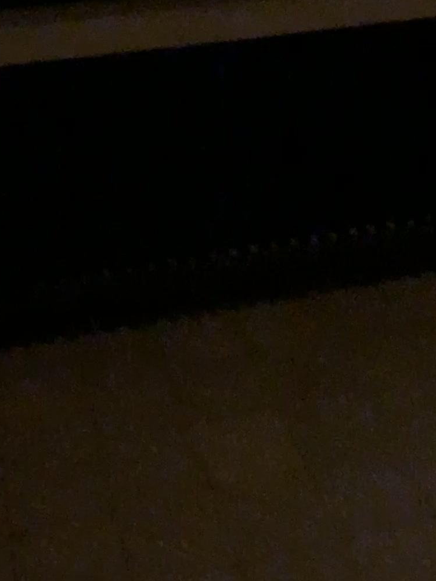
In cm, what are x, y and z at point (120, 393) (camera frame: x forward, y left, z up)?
(210, 22, -24)

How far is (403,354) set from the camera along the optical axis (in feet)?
7.20

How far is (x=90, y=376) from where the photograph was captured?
2.16 m

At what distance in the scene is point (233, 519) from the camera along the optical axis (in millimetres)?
1773

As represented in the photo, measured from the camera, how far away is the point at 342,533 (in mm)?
1737

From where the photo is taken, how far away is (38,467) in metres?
1.91

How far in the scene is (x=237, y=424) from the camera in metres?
2.00

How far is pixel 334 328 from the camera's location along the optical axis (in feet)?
7.52

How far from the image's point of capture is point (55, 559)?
5.59 feet

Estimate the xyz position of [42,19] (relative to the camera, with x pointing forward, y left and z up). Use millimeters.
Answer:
(1629, 304, 468)

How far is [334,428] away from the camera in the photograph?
1.98 m
